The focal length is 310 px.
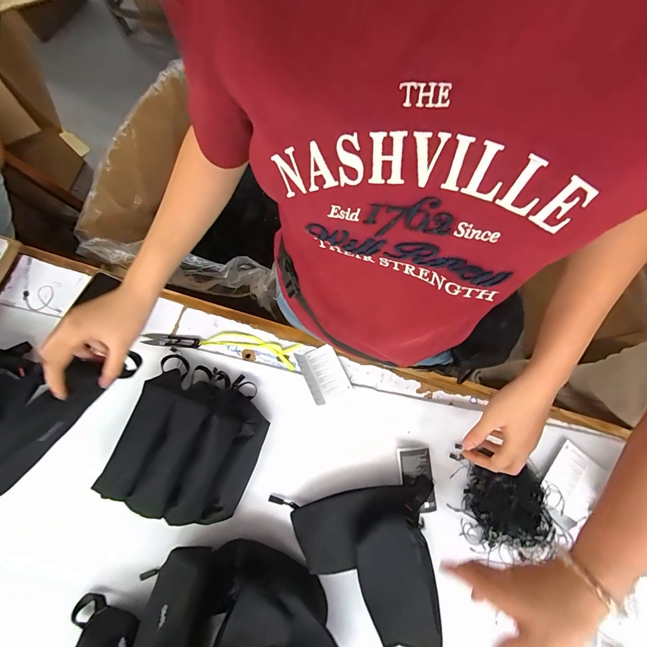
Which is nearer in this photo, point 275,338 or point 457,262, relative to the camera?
point 457,262

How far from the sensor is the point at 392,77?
0.541 ft

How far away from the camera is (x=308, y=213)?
0.750 ft

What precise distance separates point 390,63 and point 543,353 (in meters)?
0.33

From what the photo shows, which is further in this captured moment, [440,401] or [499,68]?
[440,401]

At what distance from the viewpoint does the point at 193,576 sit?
1.337 ft

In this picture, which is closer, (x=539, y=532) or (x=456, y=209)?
(x=456, y=209)

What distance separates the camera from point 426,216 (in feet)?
0.65

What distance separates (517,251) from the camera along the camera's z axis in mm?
195

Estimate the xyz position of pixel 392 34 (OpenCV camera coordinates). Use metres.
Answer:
(0.034, -0.141, 0.153)

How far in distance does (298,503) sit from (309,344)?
24.9 cm

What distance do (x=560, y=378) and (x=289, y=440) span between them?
1.238 ft

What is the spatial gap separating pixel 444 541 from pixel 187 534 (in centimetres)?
38.8

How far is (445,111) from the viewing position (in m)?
0.17

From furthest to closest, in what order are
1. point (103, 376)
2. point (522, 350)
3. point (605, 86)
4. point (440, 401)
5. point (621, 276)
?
point (440, 401) > point (522, 350) > point (103, 376) > point (621, 276) > point (605, 86)

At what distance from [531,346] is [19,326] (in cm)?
83.1

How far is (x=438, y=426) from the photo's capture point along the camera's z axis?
0.51m

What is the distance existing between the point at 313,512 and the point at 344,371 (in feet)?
0.71

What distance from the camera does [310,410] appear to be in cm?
51.1

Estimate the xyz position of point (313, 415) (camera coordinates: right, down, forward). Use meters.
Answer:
(-0.016, 0.151, 0.509)

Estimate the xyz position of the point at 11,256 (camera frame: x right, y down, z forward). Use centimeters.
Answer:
(-55.9, -12.0, 55.9)

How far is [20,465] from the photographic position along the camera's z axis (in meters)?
0.38

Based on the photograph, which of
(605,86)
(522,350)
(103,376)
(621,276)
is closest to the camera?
(605,86)
